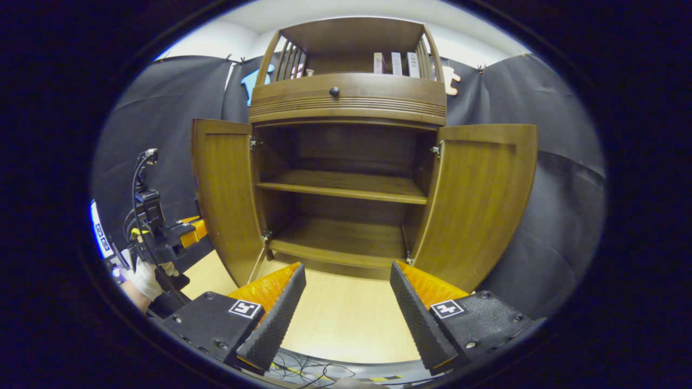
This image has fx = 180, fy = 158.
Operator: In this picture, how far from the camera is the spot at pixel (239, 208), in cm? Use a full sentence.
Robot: The spot at pixel (239, 208) sits 43.5 cm from the camera.
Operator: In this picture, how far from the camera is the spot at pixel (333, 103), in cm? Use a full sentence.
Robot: The spot at pixel (333, 103) sits 38.4 cm from the camera.
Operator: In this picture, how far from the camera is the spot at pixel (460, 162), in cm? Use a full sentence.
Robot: The spot at pixel (460, 162) sits 28.8 cm from the camera.
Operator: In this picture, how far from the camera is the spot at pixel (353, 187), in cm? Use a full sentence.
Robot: The spot at pixel (353, 187) sits 53.3 cm from the camera.
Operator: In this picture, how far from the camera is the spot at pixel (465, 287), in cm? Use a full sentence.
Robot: The spot at pixel (465, 287) sits 21.5 cm from the camera.
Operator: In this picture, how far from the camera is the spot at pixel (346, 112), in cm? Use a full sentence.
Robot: The spot at pixel (346, 112) sits 38.7 cm from the camera.
